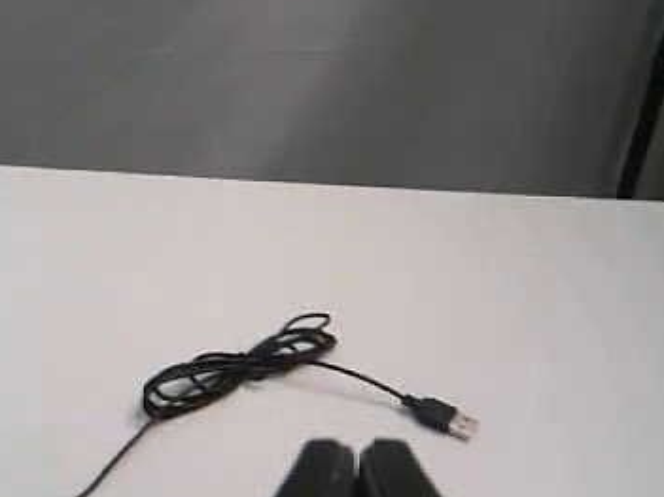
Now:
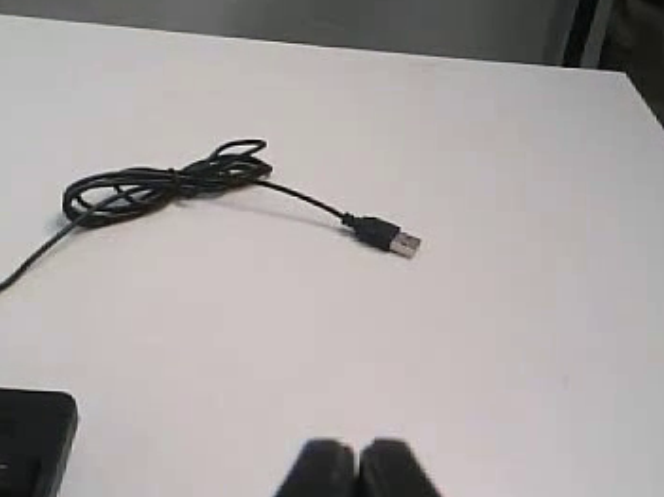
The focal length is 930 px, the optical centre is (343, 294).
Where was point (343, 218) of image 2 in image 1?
[403, 399]
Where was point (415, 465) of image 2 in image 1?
on the gripper
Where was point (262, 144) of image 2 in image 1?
[327, 318]
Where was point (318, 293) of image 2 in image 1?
hidden
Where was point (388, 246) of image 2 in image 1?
[446, 428]
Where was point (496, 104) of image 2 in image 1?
[555, 251]
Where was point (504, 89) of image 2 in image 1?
[563, 232]
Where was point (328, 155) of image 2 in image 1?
[389, 321]
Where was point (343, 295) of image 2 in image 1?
hidden
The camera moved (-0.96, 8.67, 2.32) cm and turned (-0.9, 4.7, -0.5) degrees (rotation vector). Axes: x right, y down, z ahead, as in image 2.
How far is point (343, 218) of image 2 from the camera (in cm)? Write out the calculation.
Same point in image 1: (403, 399)
Lens distortion: small
With the camera's turn undone = (403, 399) rotated by (0.9, -4.7, 0.5) degrees = (326, 384)
Disparity in y = 384 - 218 = 166 px
Pixels from centre = 384 - 294 = 90 px
Depth = (focal length * move down - pixels from centre * move ahead) / disparity = (930 * 8.67 - 90 * 2.32) / 166 = (8063.1 - 208.8) / 166 = 7854.3 / 166 = 47.3 cm
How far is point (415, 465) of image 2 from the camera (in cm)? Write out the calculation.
Same point in image 1: it moves with the camera, so can't triangulate
Depth by eye ≈ 10.6 cm
